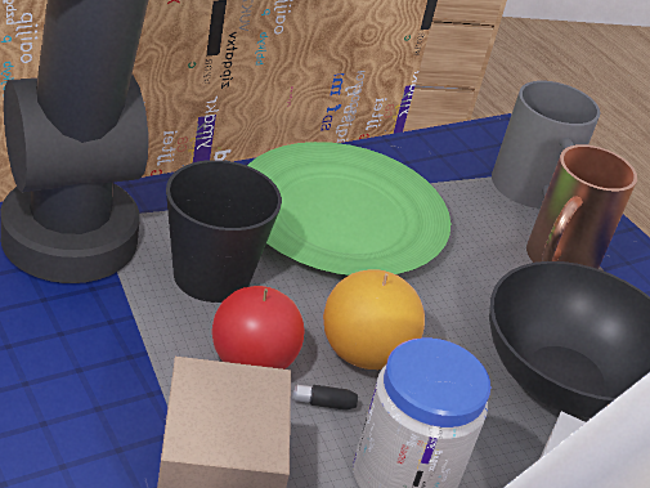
Say how far the plate at (353, 209) is from the cup at (223, 204). (in inches) 6.0
i need the depth for pixel (525, 106)
(in inches) 40.3
Hey, which is nearer the camera, the jar at (421, 426) or the cup at (223, 204)? jar
Distance of pixel (57, 308) from the lens in inches? 33.2
Estimate how far from the lens the plate at (353, 209) is. (in inches) 39.6
Depth reading at the mug at (582, 206) in inches? 37.0
